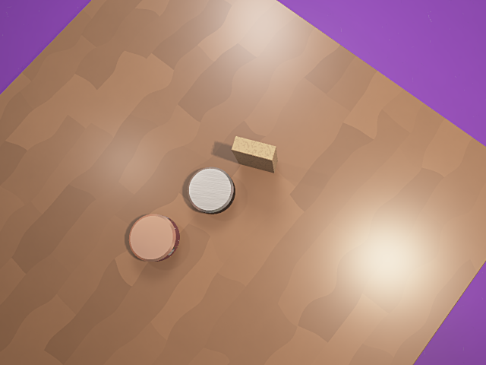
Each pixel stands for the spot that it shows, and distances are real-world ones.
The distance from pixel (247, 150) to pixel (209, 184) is 11.1 cm.
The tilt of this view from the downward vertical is 13°.
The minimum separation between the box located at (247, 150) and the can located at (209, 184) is 3.0 cm.
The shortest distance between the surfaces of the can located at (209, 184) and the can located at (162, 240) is 4.9 cm.
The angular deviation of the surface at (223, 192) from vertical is 90°.
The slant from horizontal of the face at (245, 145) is 0°.
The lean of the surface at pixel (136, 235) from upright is 90°.
